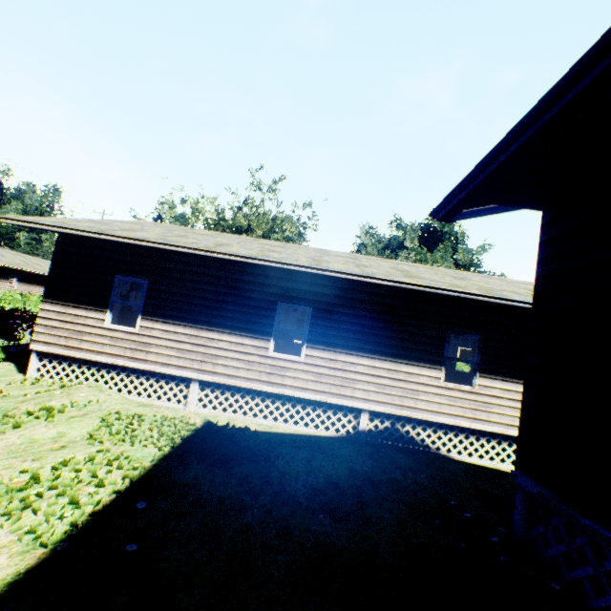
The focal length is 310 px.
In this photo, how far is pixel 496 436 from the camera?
8.70 m

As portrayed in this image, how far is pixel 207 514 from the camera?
3.20 metres

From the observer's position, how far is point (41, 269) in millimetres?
39438

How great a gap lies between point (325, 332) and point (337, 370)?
116 cm

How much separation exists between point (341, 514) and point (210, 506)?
4.96ft

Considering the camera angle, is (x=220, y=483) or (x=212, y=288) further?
(x=212, y=288)

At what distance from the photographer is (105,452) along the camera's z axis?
404 centimetres

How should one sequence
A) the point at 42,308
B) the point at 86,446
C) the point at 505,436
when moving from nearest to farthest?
the point at 86,446
the point at 505,436
the point at 42,308

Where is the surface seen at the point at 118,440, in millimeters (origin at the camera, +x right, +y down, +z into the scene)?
(-2716, 1966, 4445)

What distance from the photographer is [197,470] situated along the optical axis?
4.05m

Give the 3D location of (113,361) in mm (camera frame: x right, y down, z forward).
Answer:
(-5633, 1635, 8945)

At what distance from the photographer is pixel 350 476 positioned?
4629 millimetres

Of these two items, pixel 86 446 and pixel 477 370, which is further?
pixel 477 370

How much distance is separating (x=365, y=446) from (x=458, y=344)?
12.9 meters

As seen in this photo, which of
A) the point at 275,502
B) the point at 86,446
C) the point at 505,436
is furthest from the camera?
the point at 505,436

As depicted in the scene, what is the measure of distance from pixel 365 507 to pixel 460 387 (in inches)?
241

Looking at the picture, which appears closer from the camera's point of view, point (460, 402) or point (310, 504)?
point (310, 504)

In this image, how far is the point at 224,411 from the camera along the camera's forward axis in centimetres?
931

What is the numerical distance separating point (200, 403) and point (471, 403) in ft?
25.7

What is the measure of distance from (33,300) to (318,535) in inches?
1479

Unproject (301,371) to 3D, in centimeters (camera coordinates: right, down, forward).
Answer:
(-13, 193, 889)

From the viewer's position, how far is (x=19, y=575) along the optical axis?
218 cm

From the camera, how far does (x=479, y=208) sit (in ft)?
15.3
